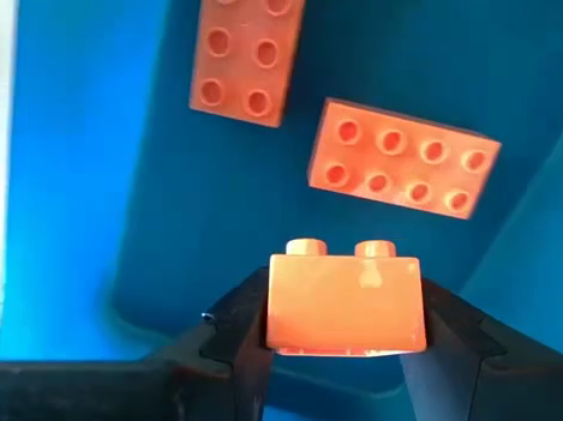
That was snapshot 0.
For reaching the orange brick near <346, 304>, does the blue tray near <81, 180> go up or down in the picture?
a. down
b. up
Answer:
a
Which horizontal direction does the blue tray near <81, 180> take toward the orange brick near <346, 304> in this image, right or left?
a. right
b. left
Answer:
a
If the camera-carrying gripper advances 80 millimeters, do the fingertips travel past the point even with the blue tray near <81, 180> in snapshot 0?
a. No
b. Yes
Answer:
b
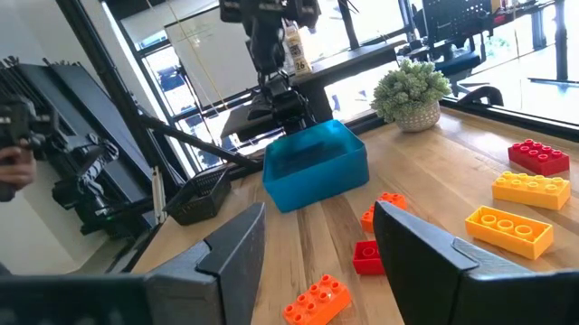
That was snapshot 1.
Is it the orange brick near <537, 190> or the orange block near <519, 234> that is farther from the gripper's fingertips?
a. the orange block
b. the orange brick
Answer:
b
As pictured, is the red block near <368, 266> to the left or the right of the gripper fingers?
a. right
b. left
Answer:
a
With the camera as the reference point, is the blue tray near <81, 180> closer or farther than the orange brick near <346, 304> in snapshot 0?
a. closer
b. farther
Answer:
b
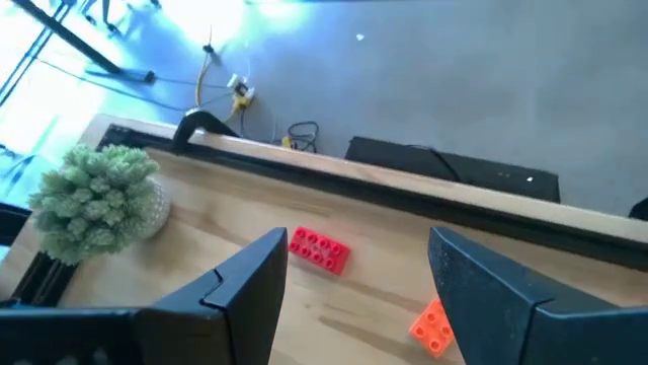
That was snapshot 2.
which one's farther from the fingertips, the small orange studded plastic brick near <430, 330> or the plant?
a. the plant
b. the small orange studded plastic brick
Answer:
a
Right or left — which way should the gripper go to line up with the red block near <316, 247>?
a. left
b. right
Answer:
a
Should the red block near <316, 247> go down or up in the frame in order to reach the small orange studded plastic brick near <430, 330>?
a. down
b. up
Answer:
a
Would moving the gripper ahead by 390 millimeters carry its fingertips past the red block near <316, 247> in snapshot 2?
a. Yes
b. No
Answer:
a
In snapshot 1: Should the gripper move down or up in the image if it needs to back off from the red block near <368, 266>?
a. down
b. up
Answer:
b
